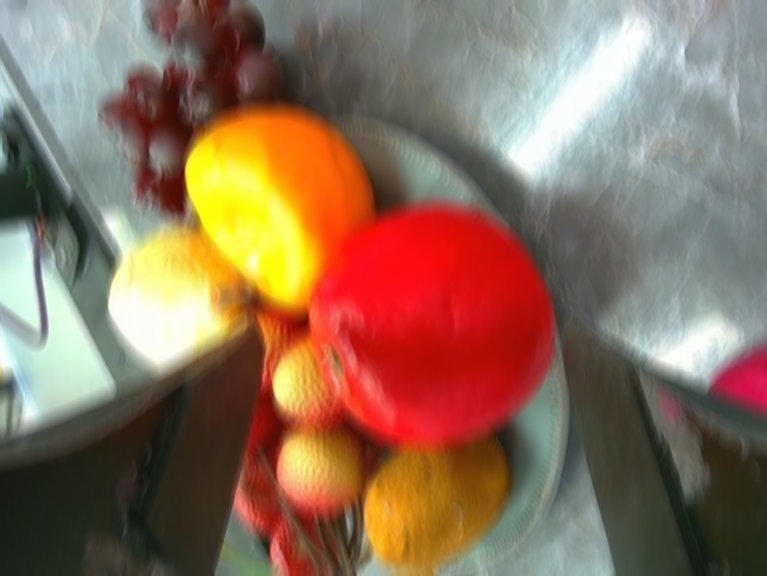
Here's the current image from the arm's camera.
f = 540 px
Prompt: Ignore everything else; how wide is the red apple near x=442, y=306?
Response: 7 cm.

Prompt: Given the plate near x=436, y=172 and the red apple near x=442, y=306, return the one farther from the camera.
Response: The plate.

